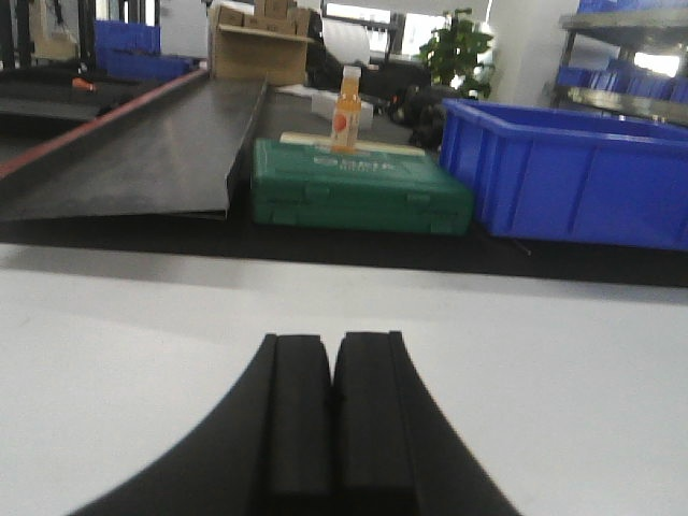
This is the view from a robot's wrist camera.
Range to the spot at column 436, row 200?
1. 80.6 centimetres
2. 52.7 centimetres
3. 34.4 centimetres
1
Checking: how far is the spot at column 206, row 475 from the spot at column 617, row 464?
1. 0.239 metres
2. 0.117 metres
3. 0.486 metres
3
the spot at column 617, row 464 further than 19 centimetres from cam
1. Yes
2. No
1
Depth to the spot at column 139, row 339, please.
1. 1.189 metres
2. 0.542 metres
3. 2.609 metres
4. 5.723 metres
2
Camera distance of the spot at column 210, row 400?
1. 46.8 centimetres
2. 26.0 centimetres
1
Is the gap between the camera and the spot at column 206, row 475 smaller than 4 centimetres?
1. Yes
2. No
2
